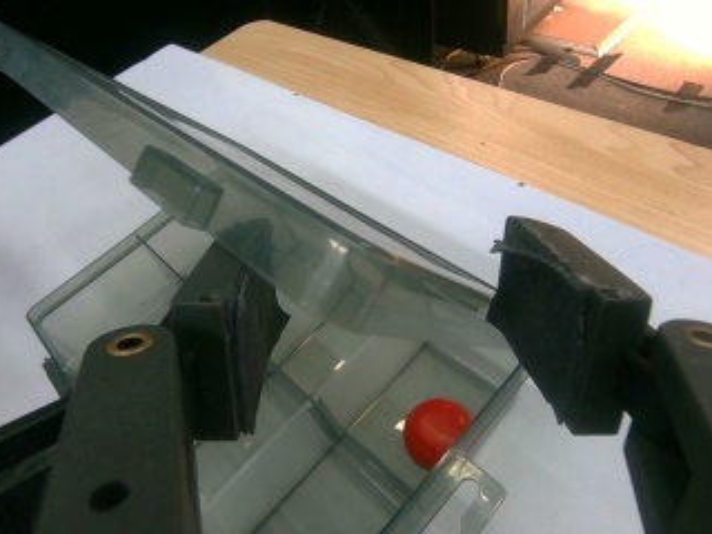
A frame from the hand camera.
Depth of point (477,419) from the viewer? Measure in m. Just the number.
0.163

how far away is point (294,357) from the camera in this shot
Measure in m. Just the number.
0.237

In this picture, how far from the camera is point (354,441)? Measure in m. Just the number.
0.206

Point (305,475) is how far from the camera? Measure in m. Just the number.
0.202

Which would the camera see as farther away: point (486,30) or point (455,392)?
point (486,30)

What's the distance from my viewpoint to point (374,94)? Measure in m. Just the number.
0.401

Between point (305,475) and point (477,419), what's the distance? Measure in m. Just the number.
0.081

